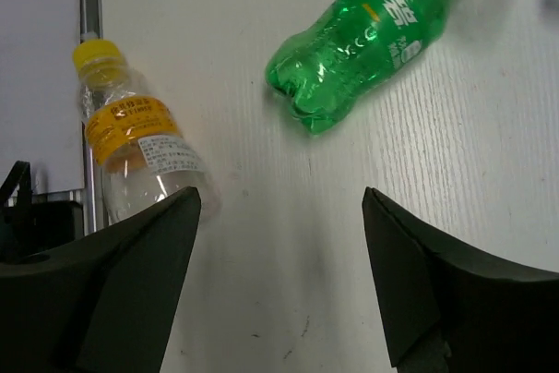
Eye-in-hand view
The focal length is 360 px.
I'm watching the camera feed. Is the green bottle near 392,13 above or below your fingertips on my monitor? Above.
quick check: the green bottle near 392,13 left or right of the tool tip right
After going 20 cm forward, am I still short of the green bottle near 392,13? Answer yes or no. No.
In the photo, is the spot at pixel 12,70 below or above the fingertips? Above.
